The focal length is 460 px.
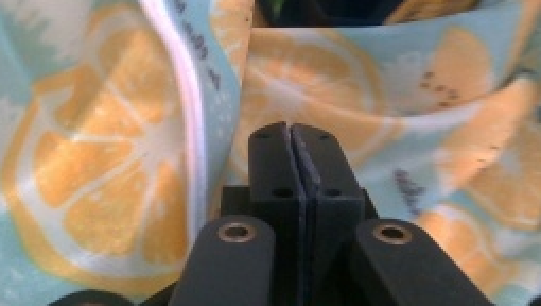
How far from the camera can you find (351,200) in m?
0.08

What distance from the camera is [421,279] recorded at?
0.06 meters

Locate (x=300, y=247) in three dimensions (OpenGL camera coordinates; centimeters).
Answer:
(0.5, -1.7, -8.5)

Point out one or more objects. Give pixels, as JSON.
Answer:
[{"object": "printed fabric", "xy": [126, 164]}]

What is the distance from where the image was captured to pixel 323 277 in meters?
0.09

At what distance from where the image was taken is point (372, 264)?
68 millimetres

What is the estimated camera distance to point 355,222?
0.08m

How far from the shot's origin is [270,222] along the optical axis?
0.08 m

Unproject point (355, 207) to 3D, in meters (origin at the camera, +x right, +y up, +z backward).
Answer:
(0.015, -0.010, -0.083)

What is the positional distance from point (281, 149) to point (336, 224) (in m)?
0.03

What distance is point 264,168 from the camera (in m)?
0.09

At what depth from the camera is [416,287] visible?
62mm

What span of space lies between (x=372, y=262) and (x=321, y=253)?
0.02 m
